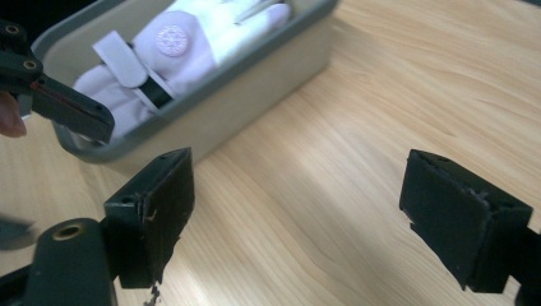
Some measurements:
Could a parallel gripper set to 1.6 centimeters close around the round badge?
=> nope
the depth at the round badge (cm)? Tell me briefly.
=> Close to 25.6 centimeters.
